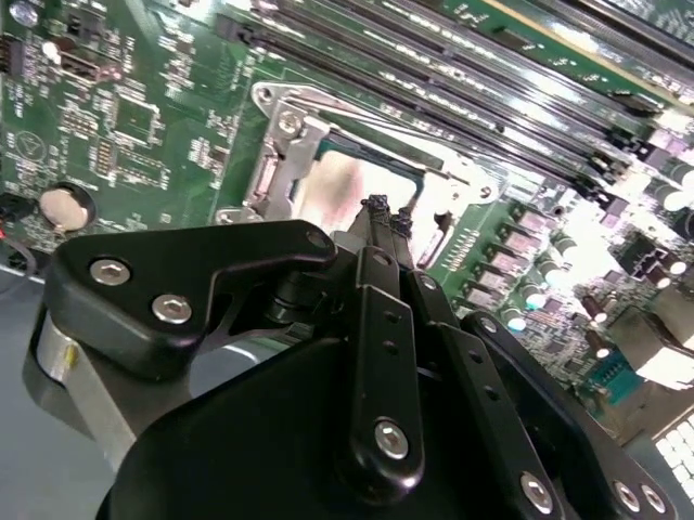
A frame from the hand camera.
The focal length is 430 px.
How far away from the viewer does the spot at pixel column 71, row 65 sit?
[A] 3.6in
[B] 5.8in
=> B
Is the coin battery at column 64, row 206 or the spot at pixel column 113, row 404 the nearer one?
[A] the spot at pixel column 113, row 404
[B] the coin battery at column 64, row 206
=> A
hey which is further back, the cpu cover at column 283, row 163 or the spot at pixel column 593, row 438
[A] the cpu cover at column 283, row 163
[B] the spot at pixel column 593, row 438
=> A
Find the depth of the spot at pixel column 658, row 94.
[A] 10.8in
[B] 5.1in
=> B
